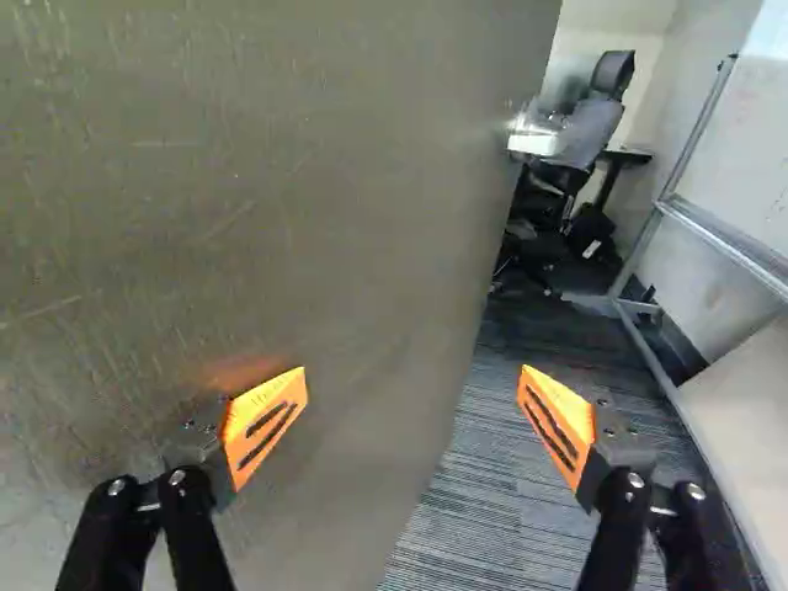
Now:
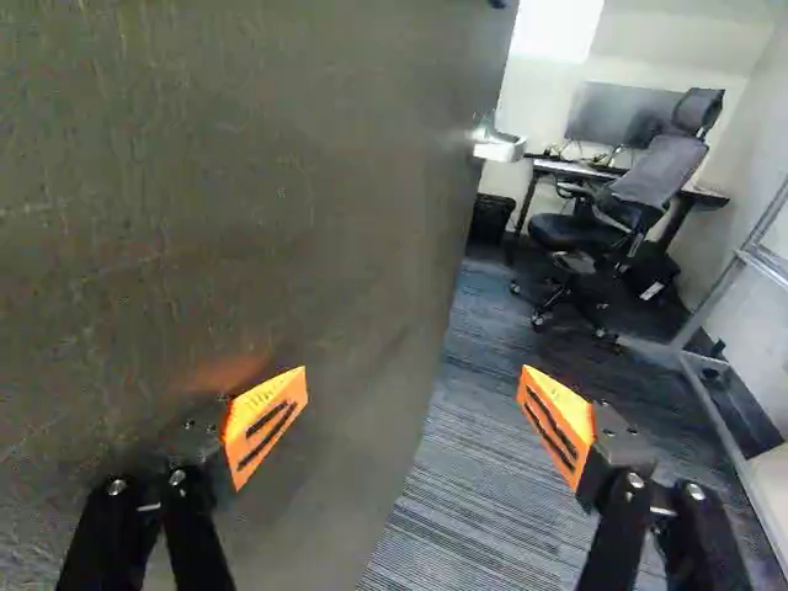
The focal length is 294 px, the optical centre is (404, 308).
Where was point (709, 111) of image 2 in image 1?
[622, 72]
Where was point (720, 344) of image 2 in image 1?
[652, 289]
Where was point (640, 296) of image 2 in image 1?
[582, 254]
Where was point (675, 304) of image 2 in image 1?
[612, 258]
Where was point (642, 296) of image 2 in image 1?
[583, 254]
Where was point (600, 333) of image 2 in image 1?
[547, 292]
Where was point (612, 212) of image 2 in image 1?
[549, 178]
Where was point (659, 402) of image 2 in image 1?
[599, 347]
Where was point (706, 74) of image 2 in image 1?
[624, 36]
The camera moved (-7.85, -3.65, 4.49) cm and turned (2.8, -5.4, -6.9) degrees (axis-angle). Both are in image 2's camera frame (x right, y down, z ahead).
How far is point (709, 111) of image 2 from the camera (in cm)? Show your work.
In image 1: (622, 72)
Lens distortion: too large to triangulate
Depth by eye ≈ 125.7 cm
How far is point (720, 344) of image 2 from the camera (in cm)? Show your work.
In image 1: (652, 289)
Lens distortion: too large to triangulate
Depth by eye ≈ 158.4 cm
